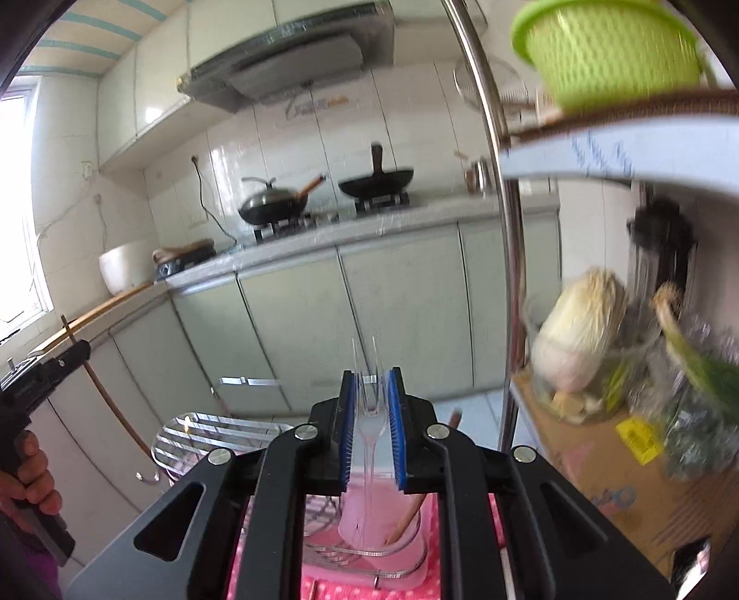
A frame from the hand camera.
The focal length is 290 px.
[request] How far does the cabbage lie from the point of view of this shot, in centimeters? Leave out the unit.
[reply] 30.8
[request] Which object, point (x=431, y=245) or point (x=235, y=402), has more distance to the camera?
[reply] point (x=235, y=402)
